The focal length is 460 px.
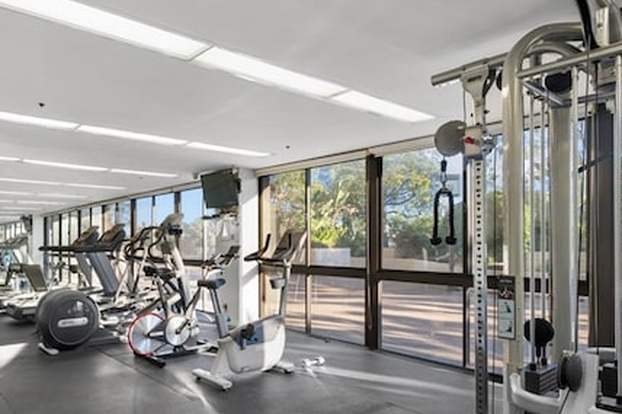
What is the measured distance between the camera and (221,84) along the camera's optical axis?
11.2ft

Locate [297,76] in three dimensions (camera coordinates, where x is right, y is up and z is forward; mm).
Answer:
(-114, 913, 3353)

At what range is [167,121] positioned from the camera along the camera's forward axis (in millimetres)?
4307

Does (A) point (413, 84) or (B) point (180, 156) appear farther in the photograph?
(B) point (180, 156)

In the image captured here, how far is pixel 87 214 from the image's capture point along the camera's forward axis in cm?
1243

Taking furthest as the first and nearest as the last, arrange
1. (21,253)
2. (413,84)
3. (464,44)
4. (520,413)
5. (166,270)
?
(21,253), (166,270), (413,84), (464,44), (520,413)

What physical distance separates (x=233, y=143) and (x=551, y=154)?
345cm

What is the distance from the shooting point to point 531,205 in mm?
2292

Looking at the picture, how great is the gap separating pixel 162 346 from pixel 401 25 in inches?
167

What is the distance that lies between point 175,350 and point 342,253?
250 cm

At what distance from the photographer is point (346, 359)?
5132mm

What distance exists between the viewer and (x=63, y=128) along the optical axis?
4.40 metres

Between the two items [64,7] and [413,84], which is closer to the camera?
[64,7]

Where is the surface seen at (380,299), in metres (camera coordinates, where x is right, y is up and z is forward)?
(0.82, -1.15, 5.68)

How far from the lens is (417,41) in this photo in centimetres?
282

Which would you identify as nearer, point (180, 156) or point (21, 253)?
point (180, 156)

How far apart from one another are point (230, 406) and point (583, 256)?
3.10 m

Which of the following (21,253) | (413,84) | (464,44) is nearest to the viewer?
(464,44)

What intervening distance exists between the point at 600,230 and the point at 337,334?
342 centimetres

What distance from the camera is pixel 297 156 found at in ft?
20.5

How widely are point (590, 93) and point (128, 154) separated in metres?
4.92

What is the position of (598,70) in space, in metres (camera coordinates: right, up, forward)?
(1.30, 0.61, 2.36)

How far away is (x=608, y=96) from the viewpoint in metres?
2.58
